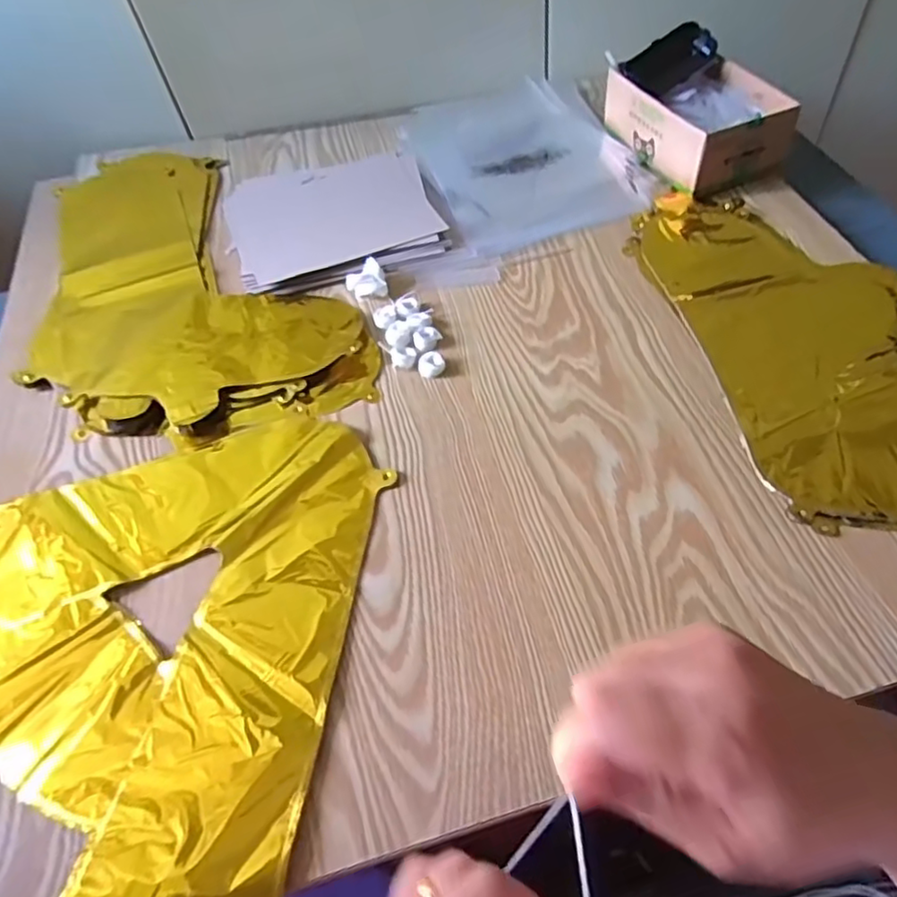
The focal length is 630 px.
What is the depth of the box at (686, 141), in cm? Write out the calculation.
Opposite edges: (603, 116), (799, 116)
True size ≈ 22.1 cm
Apparent size = 799 − 603 = 196 px
Distance = focal length × true size ÷ apparent size = 630 × 22.1 ÷ 196 = 71.0 cm
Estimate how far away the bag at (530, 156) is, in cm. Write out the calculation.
Opposite edges: (405, 127), (656, 185)
True size ≈ 29.3 cm
Apparent size = √((656 − 405)² + (185 − 127)²) = 258 px
Distance = focal length × true size ÷ apparent size = 630 × 29.3 ÷ 258 = 71.5 cm
